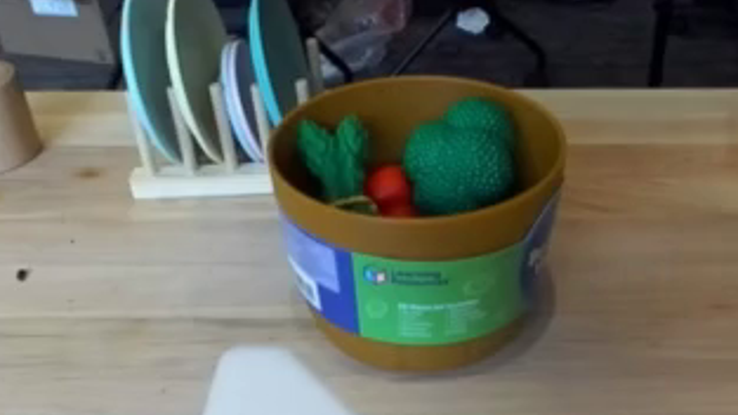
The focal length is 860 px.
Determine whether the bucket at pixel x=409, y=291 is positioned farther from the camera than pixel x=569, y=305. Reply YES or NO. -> NO
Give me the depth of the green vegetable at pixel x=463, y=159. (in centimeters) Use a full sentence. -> The green vegetable at pixel x=463, y=159 lies at roughly 40.5 cm from the camera.
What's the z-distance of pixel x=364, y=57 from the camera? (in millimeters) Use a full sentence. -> Looking through the camera, pixel x=364, y=57 is about 2794 mm away.
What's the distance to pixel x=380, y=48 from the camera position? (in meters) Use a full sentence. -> Relative to the camera, pixel x=380, y=48 sits at a depth of 2.873 m.
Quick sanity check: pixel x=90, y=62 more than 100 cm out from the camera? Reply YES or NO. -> YES
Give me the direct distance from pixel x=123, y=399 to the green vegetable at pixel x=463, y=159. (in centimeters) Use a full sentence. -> The real-world distance between pixel x=123, y=399 and the green vegetable at pixel x=463, y=159 is approximately 19.6 cm.
